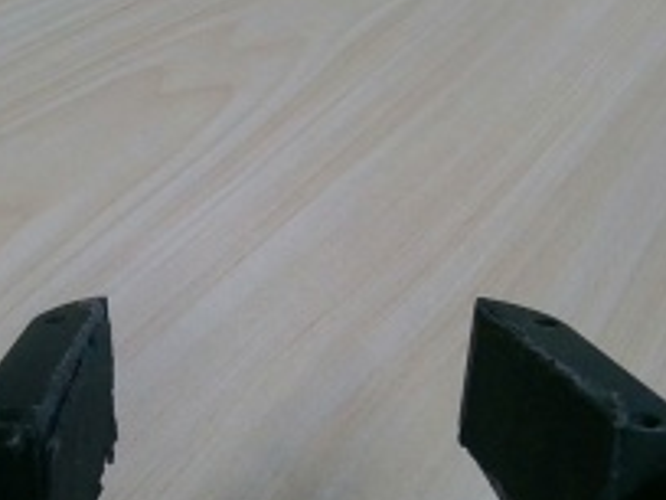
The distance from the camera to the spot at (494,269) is 203mm.
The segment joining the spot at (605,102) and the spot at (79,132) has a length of 185mm.
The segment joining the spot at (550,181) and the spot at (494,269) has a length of 48mm.
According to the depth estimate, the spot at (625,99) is 278mm from the camera.
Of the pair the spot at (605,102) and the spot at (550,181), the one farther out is the spot at (605,102).
